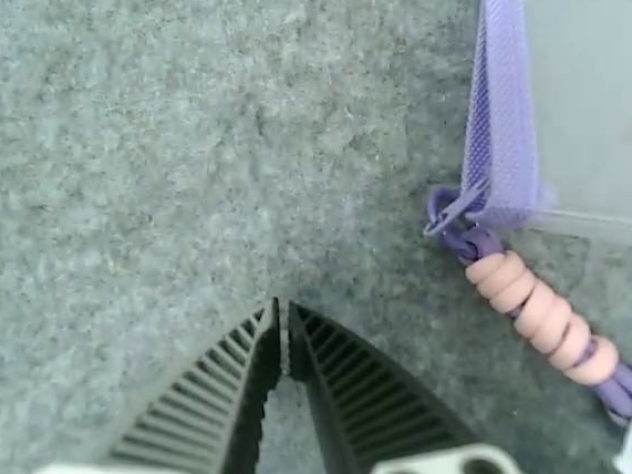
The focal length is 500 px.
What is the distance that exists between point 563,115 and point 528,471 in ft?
0.356

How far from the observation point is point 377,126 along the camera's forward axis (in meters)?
0.162

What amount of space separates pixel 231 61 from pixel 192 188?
0.046 m

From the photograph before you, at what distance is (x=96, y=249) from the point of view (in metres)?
0.156

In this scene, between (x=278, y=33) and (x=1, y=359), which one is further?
(x=278, y=33)

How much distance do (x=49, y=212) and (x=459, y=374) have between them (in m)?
0.135

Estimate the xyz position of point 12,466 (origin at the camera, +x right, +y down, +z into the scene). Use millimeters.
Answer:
(-86, 65, 143)

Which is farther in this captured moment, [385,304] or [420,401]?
[385,304]

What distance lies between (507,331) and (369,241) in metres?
0.048

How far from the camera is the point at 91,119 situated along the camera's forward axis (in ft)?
0.541

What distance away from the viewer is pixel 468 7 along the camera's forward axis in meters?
0.170

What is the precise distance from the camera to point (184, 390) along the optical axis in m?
0.095

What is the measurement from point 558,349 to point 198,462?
0.101m

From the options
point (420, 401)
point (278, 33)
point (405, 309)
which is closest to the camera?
point (420, 401)

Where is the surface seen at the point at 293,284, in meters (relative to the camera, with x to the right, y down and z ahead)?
(-0.007, 0.014, 0.152)

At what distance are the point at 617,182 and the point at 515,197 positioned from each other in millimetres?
62

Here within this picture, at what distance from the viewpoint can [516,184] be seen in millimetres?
117

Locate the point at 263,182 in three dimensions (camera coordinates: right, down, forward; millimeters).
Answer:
(-17, -17, 159)

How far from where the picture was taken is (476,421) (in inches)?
5.62

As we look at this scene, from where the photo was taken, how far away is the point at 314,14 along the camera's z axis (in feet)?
0.561

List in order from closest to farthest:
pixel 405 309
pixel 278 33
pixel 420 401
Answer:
pixel 420 401, pixel 405 309, pixel 278 33

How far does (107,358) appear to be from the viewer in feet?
0.489
